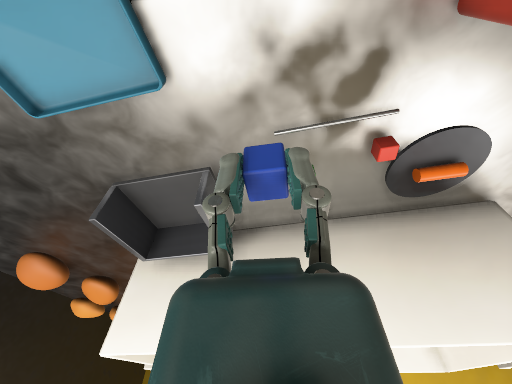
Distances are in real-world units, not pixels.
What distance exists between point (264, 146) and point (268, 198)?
0.032m

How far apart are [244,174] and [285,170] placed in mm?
22

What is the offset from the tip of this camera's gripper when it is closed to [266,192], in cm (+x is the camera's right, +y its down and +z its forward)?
(0.1, 1.1, 0.5)

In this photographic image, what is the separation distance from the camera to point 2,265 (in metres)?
0.610

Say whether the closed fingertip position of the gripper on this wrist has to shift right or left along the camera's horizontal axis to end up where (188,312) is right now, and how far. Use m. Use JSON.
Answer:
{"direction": "left", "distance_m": 0.022}

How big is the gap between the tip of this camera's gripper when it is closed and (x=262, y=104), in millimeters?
178

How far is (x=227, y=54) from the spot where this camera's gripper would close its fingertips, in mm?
179

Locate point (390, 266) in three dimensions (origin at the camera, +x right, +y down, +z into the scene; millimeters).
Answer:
(224, 124, 351)

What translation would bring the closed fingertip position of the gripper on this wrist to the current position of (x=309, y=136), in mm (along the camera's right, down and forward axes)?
(71, -68, 181)

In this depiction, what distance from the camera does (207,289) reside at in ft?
0.191

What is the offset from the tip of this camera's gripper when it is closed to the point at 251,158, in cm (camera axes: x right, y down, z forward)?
(-0.8, -0.8, 0.2)

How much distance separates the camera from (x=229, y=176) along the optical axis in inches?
4.25

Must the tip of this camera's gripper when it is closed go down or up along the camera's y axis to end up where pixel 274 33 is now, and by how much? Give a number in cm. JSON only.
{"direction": "up", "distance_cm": 15.0}

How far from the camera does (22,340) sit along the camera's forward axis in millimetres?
1132

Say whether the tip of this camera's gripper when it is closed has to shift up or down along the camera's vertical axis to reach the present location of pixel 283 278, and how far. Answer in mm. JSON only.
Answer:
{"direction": "down", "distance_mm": 35}

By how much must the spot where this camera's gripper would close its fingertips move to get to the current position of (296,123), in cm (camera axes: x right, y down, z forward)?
(5.0, -8.2, 16.7)

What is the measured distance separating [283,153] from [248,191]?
30 millimetres

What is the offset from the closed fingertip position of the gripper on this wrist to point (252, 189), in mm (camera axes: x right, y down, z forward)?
(-7, 9, 4)

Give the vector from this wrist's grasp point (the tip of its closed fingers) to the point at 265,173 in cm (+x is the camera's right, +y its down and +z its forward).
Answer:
(0.0, 0.1, -0.5)

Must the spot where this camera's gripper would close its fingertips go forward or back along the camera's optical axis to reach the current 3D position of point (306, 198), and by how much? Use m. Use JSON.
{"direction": "back", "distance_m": 0.027}
